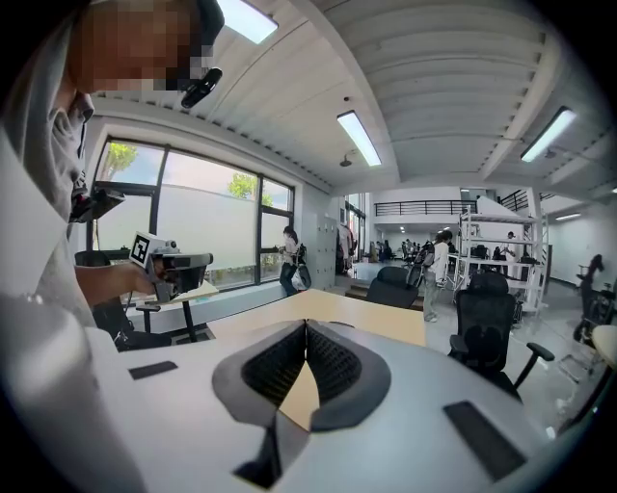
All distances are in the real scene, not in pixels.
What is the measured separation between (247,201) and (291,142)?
1.280 m

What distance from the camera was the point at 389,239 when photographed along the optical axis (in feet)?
18.772

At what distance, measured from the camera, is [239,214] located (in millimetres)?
2394

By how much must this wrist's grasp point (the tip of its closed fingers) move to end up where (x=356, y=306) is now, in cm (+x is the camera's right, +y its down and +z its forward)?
(37.5, 37.6, 90.9)

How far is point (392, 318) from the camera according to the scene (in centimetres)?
81.1

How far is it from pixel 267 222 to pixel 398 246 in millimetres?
5325

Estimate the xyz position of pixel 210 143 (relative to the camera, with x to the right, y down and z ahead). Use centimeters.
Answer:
(-135.1, -148.5, 156.3)

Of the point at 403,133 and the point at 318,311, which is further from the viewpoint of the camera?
the point at 403,133

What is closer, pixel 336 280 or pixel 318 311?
pixel 318 311

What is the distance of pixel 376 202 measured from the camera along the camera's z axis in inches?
203.88

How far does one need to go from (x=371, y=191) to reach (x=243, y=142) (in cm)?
295.7

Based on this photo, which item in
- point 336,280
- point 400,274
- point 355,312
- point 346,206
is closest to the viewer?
point 355,312

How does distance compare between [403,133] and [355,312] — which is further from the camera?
[403,133]

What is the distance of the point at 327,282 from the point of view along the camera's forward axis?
3.364 metres

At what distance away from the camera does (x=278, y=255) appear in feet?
10.294

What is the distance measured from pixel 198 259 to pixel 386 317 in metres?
1.027

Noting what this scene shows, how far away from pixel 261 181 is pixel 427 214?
5462 mm

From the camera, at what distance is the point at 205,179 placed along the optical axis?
1872mm

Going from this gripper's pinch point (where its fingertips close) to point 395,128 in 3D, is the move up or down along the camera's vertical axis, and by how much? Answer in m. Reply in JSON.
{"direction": "up", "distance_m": 1.734}

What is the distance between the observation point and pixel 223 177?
82.03 inches

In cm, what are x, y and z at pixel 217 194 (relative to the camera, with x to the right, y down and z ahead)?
(-143.3, -87.3, 204.7)

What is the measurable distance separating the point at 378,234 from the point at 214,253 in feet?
17.727

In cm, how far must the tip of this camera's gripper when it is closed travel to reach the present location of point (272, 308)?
97.1

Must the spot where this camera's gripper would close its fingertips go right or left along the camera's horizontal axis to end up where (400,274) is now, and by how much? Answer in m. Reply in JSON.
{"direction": "right", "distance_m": 0.806}

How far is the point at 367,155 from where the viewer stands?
1.789 m

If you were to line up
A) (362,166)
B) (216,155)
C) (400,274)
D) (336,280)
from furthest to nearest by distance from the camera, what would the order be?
1. (336,280)
2. (362,166)
3. (216,155)
4. (400,274)

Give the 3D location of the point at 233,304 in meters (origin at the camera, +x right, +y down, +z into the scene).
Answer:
(-1.155, 0.879, 2.089)
